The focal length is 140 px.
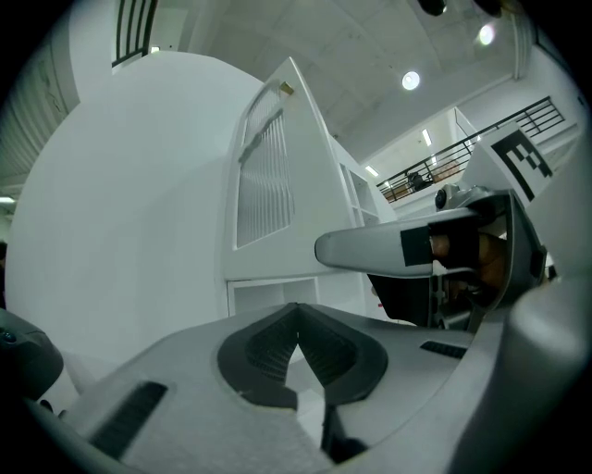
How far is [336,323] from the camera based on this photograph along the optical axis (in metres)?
0.071

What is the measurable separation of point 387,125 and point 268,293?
18.354ft

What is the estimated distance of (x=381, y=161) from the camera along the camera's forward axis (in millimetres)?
4339

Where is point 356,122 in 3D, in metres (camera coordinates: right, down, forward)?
(2.063, -3.878, 3.803)

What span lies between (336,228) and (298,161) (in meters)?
0.095

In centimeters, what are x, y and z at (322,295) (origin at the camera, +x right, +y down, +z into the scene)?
(14.3, 33.4, 72.7)

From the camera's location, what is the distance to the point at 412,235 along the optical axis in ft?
0.198

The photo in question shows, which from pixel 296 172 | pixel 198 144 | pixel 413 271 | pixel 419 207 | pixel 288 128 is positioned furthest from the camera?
pixel 419 207

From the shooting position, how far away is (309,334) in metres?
0.085

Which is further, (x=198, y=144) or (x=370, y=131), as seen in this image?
(x=370, y=131)

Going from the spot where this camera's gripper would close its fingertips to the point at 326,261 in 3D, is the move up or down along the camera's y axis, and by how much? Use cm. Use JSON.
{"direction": "up", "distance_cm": 3.4}

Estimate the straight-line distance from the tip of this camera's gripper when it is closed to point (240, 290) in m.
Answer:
0.484

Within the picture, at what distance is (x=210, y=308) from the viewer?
400 mm

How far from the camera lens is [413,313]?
9.0 centimetres

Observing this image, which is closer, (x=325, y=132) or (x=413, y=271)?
(x=413, y=271)

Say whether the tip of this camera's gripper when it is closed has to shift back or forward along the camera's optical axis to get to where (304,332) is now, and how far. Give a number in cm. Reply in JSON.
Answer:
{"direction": "back", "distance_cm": 1.9}

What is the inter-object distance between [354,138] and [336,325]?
5595mm

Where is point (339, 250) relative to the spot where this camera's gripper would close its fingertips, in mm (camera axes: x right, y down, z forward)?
(21, -43, -16)

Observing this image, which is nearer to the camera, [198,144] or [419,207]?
[198,144]

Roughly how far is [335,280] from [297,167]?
2.621 feet

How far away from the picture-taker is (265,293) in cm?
55.8

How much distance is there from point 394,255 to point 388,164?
6.017 m

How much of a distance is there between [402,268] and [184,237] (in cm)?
57.2

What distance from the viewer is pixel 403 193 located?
371.0cm

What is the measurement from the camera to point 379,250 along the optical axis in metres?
0.073

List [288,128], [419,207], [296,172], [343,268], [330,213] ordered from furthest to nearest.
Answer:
[419,207] → [288,128] → [296,172] → [330,213] → [343,268]

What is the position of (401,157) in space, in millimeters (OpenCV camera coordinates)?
(3743, -2760, 3884)
